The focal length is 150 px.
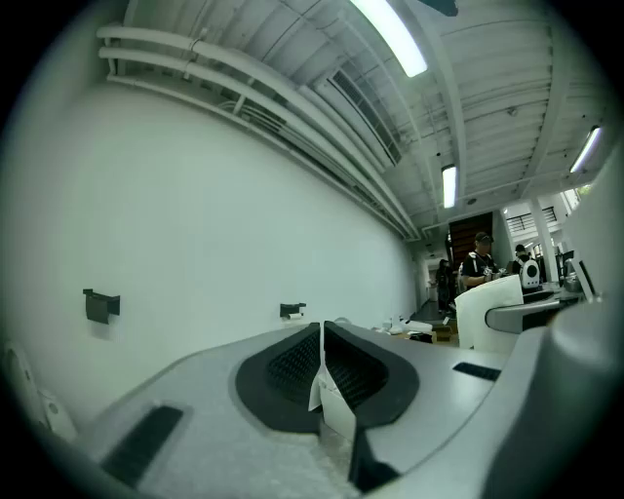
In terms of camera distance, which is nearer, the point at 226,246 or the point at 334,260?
the point at 226,246

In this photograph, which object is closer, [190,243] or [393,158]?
[190,243]

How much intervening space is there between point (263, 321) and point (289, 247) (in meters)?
0.608

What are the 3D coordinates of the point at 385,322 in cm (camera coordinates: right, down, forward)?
(100.2, 105.6, 186.5)

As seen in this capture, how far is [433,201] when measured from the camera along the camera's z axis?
252.5 centimetres

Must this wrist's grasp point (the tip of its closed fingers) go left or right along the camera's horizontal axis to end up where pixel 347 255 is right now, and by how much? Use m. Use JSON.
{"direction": "right", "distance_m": 0.382}

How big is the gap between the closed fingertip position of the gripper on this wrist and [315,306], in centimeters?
124.6

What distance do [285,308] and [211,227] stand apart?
744 mm

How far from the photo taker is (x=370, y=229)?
2404 mm

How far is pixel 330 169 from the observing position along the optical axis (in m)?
1.731

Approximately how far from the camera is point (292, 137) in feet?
4.160

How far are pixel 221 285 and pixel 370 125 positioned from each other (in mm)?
1792

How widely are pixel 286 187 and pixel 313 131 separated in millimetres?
587

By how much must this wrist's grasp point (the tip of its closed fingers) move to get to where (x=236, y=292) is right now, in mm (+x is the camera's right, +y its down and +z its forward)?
(-517, 232, 749)

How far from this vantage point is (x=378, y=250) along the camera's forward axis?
249.7 cm

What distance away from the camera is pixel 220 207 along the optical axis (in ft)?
2.912

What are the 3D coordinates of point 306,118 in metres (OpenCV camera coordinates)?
(-0.080, -1.151, 1.045)

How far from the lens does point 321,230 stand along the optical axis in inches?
60.40

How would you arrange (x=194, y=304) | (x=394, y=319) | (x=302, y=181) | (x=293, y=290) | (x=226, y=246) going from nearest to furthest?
1. (x=194, y=304)
2. (x=226, y=246)
3. (x=293, y=290)
4. (x=302, y=181)
5. (x=394, y=319)

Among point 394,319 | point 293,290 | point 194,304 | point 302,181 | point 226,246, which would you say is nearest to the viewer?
point 194,304

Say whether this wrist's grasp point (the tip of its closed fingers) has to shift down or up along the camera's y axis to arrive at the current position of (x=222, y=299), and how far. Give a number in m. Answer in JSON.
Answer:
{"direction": "down", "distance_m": 0.262}

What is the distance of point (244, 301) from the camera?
0.879 metres

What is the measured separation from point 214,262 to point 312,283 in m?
0.812

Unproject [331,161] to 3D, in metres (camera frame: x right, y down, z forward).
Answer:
(0.191, -1.027, 1.572)

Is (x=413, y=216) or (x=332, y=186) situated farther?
(x=413, y=216)

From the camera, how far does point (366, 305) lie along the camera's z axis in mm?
1865

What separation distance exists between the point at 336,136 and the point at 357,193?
3.414 feet
